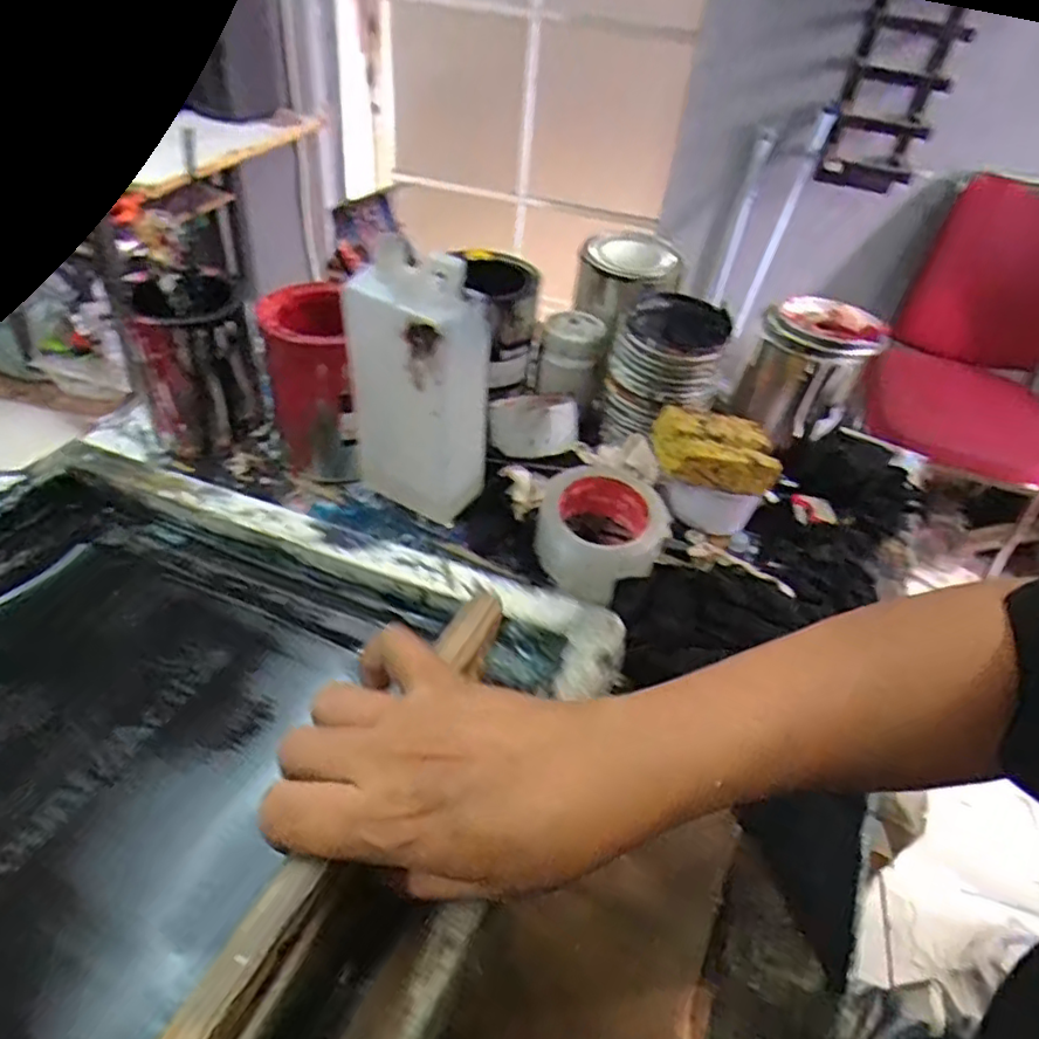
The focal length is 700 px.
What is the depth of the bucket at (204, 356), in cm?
65.6
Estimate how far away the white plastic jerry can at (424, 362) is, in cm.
56.4
